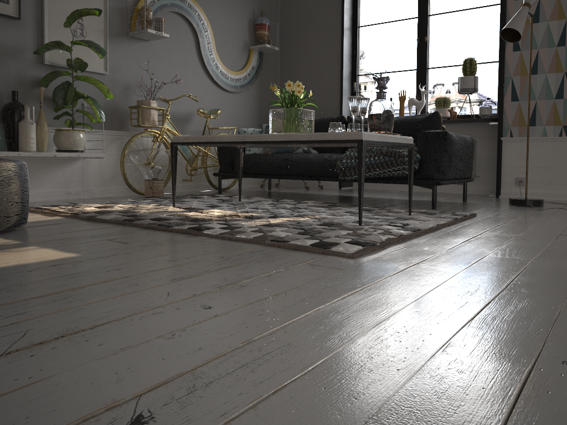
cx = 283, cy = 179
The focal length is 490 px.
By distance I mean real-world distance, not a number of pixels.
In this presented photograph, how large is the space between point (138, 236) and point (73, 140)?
1.93 metres

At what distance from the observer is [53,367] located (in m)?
0.84

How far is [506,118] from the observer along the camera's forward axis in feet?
15.9

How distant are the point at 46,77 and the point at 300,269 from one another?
10.2ft

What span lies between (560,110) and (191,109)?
3620mm

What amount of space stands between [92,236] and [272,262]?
969 mm

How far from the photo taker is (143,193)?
4.48 metres

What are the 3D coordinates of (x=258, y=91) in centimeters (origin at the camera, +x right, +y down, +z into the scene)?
(-31, -109, 612)

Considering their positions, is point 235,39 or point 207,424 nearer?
point 207,424

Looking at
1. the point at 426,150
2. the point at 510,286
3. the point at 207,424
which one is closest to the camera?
the point at 207,424

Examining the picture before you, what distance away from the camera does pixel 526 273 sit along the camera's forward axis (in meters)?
1.61

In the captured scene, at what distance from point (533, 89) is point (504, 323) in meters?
4.23

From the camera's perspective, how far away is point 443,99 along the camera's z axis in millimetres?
5263

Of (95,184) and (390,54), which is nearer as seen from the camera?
(95,184)

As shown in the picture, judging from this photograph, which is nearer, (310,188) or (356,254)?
(356,254)

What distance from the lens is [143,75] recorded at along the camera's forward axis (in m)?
4.68

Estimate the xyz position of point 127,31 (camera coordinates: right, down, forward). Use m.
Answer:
(-1.44, -1.36, 4.53)

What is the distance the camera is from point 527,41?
186 inches

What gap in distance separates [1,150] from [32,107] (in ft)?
1.23

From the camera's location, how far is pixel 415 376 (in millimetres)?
824

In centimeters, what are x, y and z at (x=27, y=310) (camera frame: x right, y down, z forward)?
(-60, 31, 116)

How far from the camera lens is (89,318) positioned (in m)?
1.10

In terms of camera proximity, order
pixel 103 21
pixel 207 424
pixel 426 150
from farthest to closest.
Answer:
pixel 103 21 → pixel 426 150 → pixel 207 424
